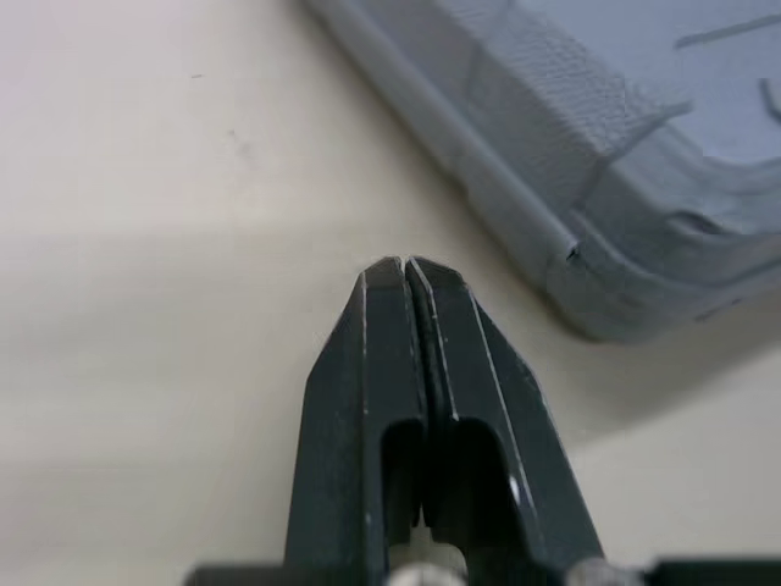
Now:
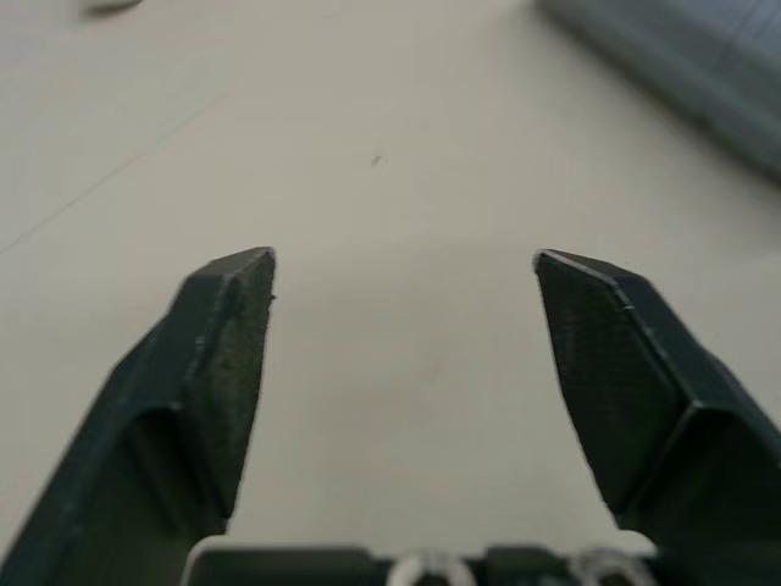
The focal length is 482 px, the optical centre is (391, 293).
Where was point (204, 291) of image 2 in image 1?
on the gripper
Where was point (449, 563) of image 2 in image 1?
moved
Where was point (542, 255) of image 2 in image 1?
on the gripper
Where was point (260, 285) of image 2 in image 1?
on the gripper
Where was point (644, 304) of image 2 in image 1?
on the gripper
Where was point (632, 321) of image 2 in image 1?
on the gripper
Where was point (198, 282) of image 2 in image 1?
on the gripper
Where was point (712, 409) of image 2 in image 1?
on the gripper
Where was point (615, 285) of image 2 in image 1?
on the gripper
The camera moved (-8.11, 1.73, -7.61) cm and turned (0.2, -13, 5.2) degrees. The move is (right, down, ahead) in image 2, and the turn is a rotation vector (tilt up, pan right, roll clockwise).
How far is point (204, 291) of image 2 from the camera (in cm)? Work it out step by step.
In image 1: it moves with the camera, so can't triangulate
Estimated depth ≈ 6.8 cm
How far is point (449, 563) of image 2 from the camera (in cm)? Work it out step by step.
In image 1: it moved, so can't triangulate
Estimated depth ≈ 6.1 cm
